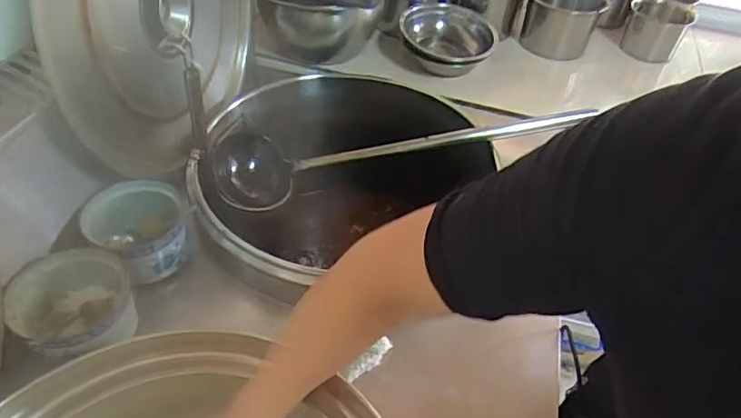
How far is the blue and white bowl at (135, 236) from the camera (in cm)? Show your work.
Endpoints: (80, 229), (187, 229)
True span ~ 13.9 cm
Span in pixels = 187 - 80 = 107 px
Focal length ~ 530 px
Distance = focal length * true span / span in pixels = 530 * 13.9 / 107 = 68.9 cm
